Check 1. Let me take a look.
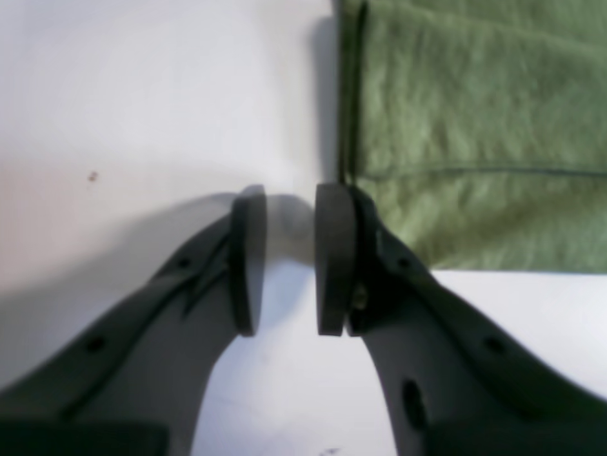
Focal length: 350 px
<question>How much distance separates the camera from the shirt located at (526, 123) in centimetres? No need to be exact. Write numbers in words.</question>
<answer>thirteen centimetres</answer>
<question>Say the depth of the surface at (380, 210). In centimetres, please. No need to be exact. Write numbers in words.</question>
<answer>twelve centimetres</answer>
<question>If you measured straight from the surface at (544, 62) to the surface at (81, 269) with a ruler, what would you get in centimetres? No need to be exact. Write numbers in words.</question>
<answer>eighteen centimetres</answer>
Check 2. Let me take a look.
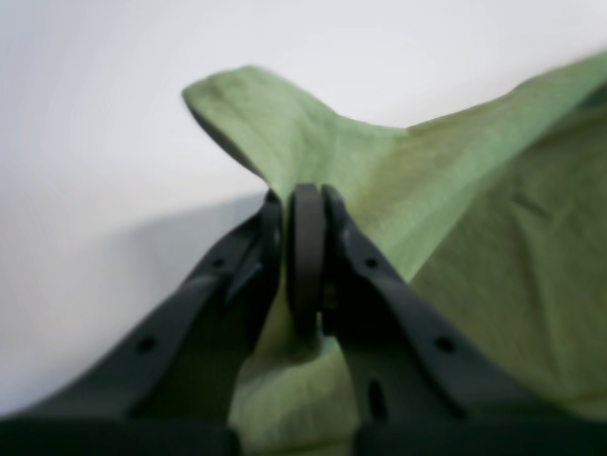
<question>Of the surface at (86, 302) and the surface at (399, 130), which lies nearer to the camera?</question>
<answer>the surface at (399, 130)</answer>
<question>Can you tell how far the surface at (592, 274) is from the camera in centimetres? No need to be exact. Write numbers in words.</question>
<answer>eighteen centimetres</answer>
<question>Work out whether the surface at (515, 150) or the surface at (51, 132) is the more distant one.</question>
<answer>the surface at (51, 132)</answer>
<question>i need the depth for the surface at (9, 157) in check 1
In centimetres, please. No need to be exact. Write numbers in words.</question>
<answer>eleven centimetres</answer>
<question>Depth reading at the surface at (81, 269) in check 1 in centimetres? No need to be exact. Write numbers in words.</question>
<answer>eleven centimetres</answer>
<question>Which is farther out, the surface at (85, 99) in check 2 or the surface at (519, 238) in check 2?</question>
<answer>the surface at (85, 99) in check 2</answer>
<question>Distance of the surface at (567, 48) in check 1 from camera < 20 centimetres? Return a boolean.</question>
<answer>true</answer>
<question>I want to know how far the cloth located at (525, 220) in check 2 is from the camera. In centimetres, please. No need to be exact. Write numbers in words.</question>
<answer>nineteen centimetres</answer>
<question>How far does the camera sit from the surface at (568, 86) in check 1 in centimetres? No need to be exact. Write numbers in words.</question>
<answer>fourteen centimetres</answer>
